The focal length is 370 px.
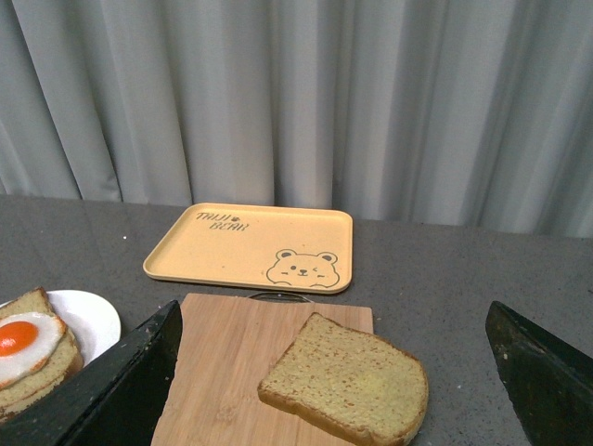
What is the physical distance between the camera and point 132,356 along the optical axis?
0.075 meters

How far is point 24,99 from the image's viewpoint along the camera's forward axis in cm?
65.0

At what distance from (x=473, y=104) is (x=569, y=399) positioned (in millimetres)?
602

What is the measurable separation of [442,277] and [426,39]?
14.49 inches

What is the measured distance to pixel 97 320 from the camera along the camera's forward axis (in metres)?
0.435

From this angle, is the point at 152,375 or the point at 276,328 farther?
the point at 276,328

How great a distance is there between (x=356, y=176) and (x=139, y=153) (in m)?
0.401

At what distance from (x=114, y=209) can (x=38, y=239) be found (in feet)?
0.466

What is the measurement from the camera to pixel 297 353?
0.384m

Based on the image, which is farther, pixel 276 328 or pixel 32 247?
pixel 32 247

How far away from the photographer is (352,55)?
60.2cm

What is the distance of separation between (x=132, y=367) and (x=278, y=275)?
47.4 cm

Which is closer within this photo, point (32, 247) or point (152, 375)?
point (152, 375)

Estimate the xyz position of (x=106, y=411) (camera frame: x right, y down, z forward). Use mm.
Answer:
(-35, 34, 66)

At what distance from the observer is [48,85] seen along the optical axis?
61.4 cm

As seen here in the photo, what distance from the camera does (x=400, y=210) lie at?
2.389 ft

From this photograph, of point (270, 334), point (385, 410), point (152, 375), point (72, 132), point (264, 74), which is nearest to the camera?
point (152, 375)

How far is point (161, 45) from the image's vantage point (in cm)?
58.6

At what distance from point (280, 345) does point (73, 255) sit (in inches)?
15.76

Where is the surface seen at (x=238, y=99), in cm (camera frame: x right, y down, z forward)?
(-9.5, -20.3, 61.1)

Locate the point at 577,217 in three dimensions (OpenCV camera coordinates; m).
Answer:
(0.498, -0.009, 0.648)

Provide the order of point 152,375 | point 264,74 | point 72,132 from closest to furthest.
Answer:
point 152,375 < point 264,74 < point 72,132

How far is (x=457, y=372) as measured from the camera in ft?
1.303
